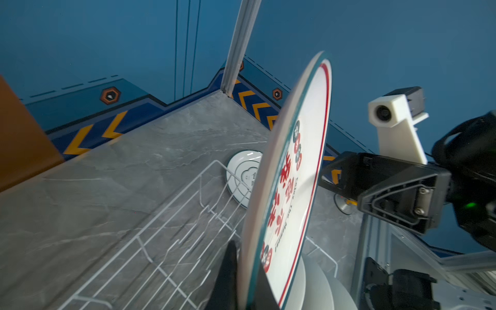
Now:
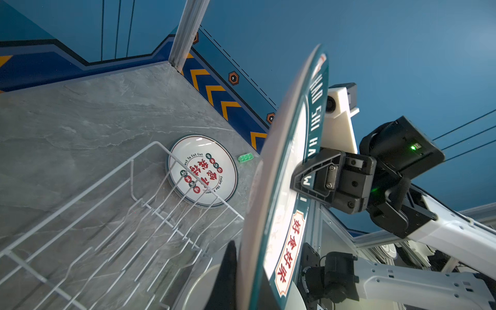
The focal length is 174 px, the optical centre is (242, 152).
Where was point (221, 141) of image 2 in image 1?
hidden
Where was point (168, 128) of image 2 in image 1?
[224, 146]
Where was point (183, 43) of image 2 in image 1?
[231, 72]
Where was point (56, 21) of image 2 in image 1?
[149, 82]
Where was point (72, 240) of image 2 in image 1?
[165, 235]
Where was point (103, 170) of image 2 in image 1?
[181, 184]
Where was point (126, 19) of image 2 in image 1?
[190, 67]
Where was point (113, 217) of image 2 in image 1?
[188, 219]
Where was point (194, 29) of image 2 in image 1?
[239, 58]
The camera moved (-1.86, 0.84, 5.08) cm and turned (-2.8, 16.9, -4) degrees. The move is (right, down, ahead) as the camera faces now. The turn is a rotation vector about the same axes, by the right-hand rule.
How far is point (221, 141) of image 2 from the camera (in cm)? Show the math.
Same point in image 1: hidden, so can't triangulate
Depth by eye ≈ 58.0 cm
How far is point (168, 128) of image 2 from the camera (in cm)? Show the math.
Same point in image 1: (224, 146)
Lens distortion: small
Corrected for the turn = (224, 146) rotated by (2.8, -16.9, 4) degrees = (170, 133)
Disparity in y = 133 - 128 = 5 px, too small to triangulate
Depth by eye ≈ 48.5 cm
